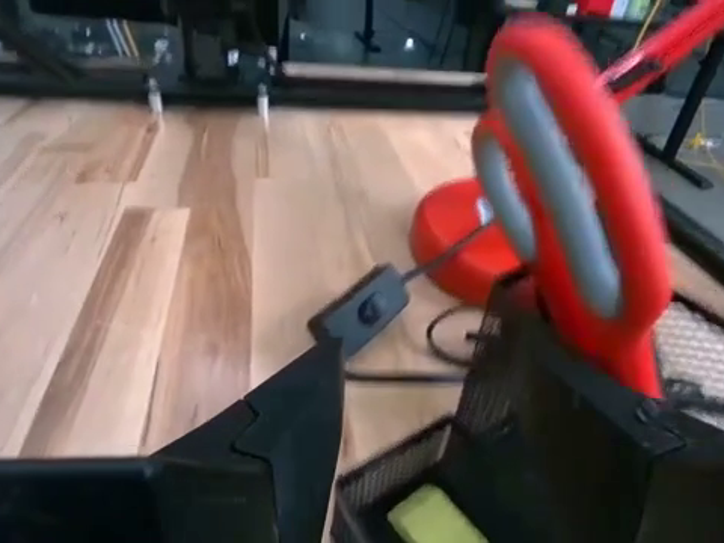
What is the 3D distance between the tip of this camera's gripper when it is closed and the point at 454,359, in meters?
0.15

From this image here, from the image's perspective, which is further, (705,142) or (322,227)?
(705,142)

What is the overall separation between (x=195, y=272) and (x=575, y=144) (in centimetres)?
25.1

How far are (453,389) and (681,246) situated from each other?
9.87 inches

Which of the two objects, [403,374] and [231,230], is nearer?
[403,374]

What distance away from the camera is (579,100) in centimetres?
9.2

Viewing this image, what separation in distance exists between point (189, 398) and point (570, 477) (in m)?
0.19

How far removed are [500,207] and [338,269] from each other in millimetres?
170

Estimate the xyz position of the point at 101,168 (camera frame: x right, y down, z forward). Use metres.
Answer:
(-0.206, -0.082, 0.398)

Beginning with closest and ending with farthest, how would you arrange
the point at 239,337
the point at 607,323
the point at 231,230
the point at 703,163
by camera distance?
the point at 607,323
the point at 239,337
the point at 231,230
the point at 703,163

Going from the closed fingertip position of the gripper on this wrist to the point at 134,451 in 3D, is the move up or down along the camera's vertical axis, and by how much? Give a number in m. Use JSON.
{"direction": "down", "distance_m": 0.055}

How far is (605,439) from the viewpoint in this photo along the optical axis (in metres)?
0.07

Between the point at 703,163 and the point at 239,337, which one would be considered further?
the point at 703,163

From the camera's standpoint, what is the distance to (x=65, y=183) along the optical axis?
1.231 ft

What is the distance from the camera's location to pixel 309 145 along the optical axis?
472 millimetres

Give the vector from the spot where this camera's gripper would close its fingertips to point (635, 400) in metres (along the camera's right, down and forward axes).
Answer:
(0.025, 0.001, -0.037)

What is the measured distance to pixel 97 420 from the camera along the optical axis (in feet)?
0.70

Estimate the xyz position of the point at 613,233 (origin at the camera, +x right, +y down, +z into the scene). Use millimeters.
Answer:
(52, -8, 98)

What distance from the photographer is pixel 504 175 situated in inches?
6.13

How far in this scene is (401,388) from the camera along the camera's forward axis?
24.0 centimetres

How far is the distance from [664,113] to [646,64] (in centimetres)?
392.7

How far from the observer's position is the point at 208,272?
0.989 feet

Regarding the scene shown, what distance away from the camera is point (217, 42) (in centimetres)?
50.8

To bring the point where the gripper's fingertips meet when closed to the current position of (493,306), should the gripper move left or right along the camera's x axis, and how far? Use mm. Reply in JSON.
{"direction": "right", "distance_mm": 24}

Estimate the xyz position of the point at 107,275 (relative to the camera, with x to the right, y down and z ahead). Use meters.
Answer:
(-0.148, 0.002, 0.293)

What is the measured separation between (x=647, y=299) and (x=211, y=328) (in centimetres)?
21.6

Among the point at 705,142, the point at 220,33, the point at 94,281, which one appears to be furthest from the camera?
the point at 705,142
